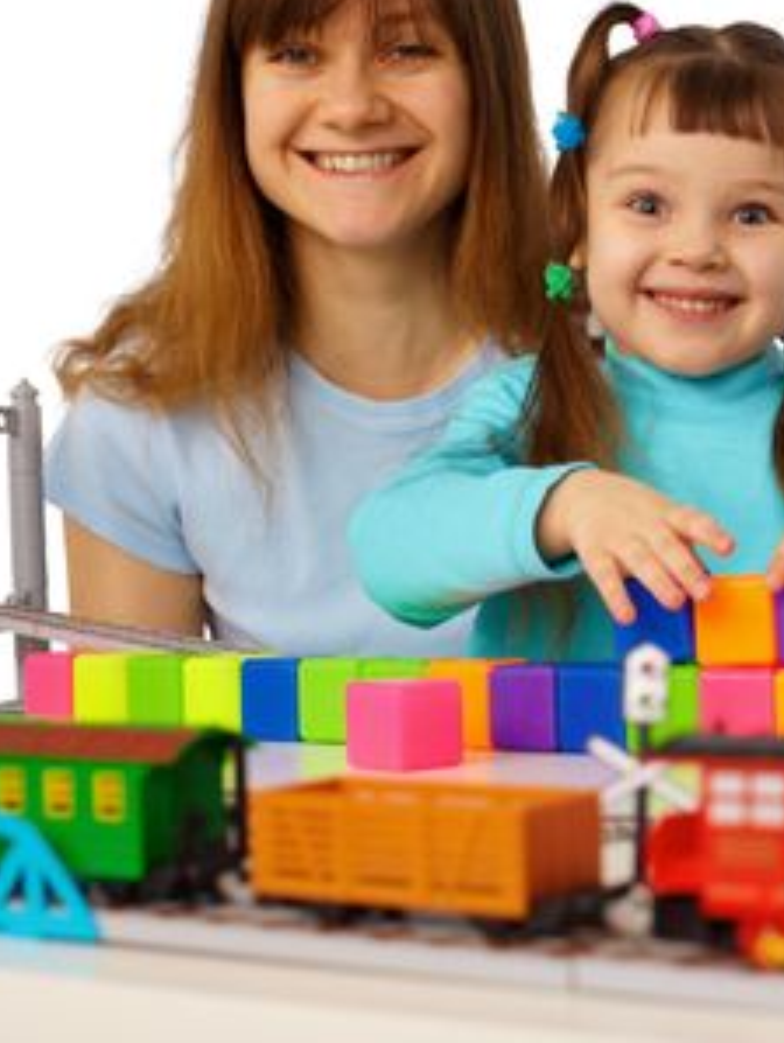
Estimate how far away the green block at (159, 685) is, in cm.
252.1
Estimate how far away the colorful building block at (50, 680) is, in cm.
256.4
